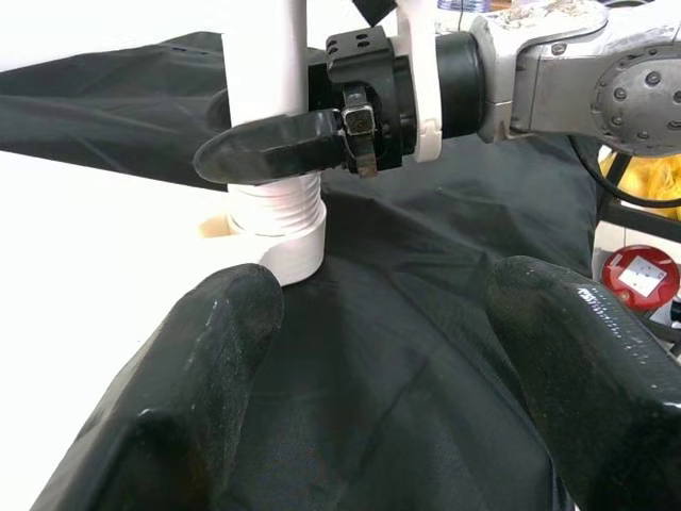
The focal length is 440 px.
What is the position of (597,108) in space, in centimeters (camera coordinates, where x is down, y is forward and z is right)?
(-6.1, 18.1, 10.6)

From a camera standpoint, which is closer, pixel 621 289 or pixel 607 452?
pixel 607 452

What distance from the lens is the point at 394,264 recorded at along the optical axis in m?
0.273

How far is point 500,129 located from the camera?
20.0cm

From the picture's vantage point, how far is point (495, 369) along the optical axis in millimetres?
213

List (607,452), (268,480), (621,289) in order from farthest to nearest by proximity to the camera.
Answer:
(621,289) → (268,480) → (607,452)

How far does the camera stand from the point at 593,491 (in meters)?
0.065

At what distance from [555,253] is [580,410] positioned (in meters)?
0.240

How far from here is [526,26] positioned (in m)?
0.177

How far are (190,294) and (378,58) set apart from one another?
0.418 feet

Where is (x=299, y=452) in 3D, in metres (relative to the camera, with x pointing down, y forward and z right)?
(0.081, 0.176, -0.018)

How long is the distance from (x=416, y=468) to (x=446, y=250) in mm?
146

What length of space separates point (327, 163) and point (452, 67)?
0.068 meters

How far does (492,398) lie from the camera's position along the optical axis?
0.201 m

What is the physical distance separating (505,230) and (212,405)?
0.274 metres

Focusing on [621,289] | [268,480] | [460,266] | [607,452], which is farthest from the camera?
[621,289]

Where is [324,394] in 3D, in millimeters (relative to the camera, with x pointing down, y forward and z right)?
(64, 197, -9)

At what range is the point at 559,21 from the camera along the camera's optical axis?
17.4 cm

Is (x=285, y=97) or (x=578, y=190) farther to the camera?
(x=578, y=190)

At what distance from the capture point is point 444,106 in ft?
0.619

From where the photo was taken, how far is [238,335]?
3.01 inches

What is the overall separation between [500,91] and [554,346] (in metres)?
0.147

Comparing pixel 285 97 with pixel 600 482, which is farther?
pixel 285 97
